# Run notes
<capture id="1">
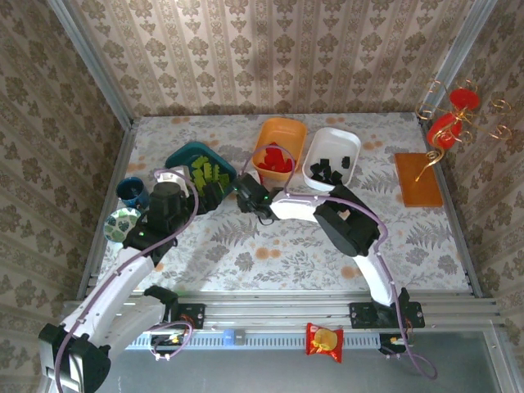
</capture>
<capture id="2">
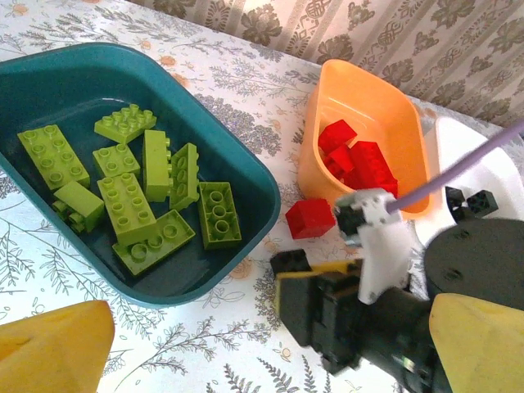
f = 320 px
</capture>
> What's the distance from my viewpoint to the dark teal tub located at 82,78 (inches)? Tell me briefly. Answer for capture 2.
12.0 inches, roughly.
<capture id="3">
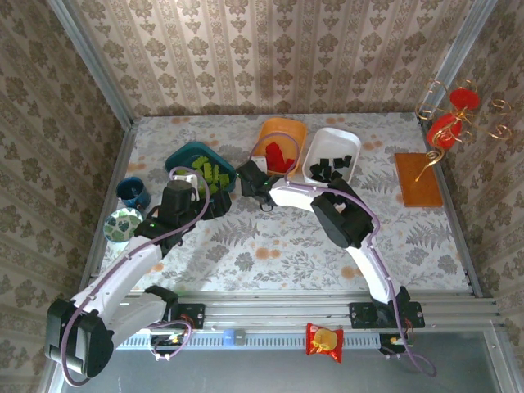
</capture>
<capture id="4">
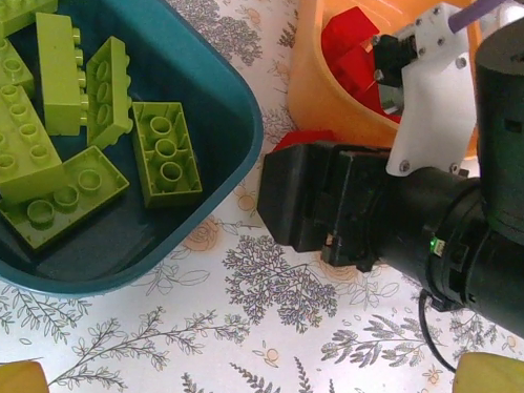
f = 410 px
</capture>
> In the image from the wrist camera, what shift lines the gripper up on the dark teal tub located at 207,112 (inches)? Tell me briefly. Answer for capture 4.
1.0 inches left and 1.0 inches up, then it's aligned.
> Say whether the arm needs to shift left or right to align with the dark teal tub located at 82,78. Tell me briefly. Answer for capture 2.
That's left.
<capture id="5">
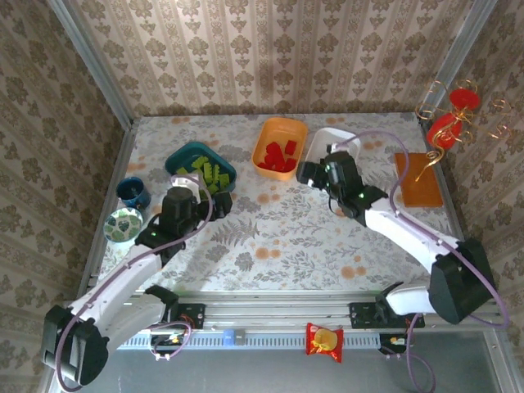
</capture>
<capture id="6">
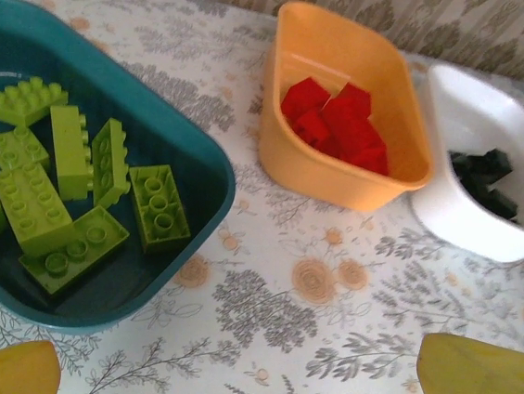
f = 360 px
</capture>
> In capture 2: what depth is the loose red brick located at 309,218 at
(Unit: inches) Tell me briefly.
Its depth is about 13.2 inches.
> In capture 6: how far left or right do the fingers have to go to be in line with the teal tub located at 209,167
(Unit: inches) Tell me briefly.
0.7 inches left, more or less.
